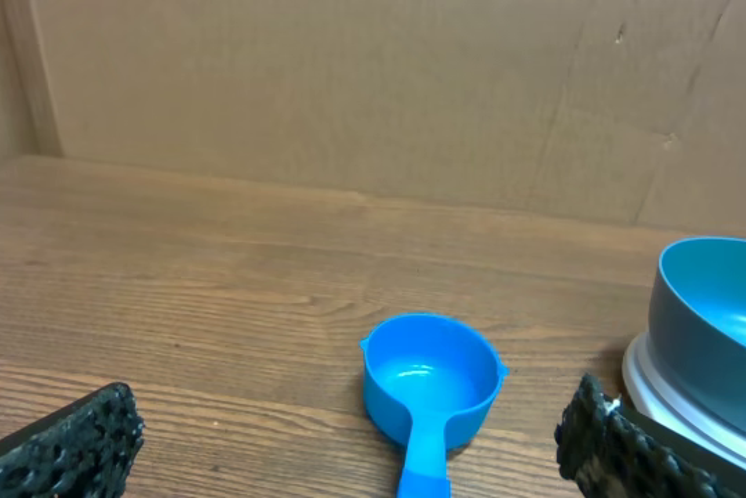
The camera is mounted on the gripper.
On which side, left or right, of the fingers is the blue scoop seen at column 435, row 372? Tell me briefly.
Right!

Is the scale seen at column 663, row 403 within a radius of 0.17m around the gripper fingertips?
No

After a 0.11m push forward along its pointing axis, is the end effector still shy of the blue scoop seen at column 435, row 372?
Yes

